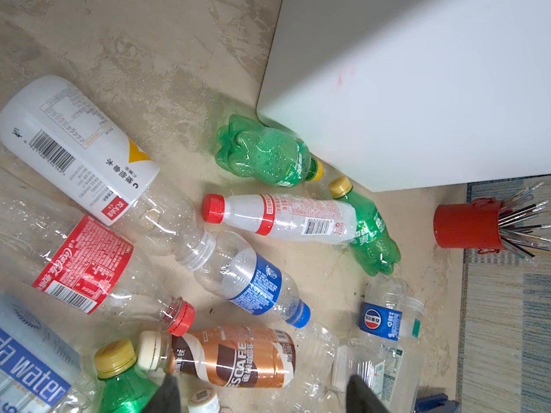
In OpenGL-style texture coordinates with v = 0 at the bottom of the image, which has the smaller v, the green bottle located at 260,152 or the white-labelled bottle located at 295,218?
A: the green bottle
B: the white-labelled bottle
B
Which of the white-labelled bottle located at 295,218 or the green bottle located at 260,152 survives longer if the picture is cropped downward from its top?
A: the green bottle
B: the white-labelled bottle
B
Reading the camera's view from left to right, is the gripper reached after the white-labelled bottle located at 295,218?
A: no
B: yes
A
